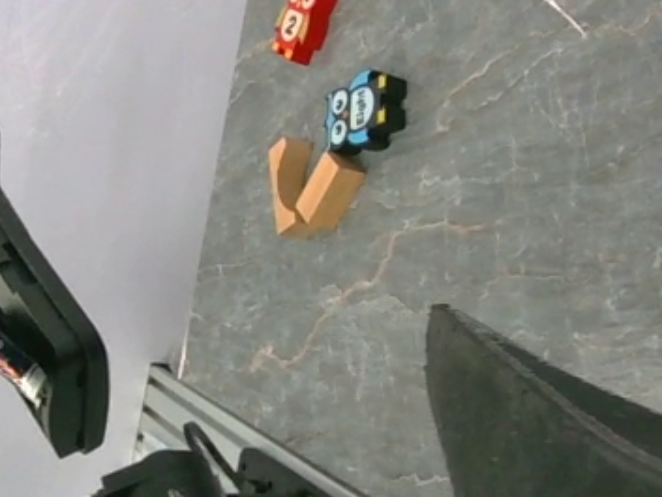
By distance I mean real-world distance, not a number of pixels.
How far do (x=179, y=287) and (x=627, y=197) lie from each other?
50.3 cm

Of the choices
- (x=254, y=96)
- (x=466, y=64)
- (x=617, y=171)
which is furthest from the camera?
(x=254, y=96)

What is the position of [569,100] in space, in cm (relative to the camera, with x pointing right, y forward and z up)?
(12.5, 45.3, 7.9)

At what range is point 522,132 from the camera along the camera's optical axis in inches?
18.76

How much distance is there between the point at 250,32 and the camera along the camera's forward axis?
2.482ft

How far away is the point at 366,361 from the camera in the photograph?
21.80 inches

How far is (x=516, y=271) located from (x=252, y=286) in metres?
0.28

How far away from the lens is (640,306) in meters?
0.40

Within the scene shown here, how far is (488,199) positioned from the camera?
19.27 inches

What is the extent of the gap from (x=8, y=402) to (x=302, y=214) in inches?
14.16

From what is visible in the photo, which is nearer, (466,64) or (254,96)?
(466,64)

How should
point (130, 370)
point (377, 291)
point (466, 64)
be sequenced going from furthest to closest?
1. point (130, 370)
2. point (377, 291)
3. point (466, 64)

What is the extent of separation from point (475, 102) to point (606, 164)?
4.12 inches

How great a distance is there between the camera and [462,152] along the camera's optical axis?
51.2cm

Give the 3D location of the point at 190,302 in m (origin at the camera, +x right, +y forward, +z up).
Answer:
(-0.147, 0.831, -0.056)

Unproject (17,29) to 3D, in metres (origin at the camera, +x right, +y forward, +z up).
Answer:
(-0.280, 0.690, 0.197)

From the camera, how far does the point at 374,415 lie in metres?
0.54

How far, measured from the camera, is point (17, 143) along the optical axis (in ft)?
2.31

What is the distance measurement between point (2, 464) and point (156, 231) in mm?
269

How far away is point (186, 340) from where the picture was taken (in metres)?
0.77

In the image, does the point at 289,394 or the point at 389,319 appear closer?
the point at 389,319

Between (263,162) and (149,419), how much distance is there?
297mm

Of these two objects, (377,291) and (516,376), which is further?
(377,291)
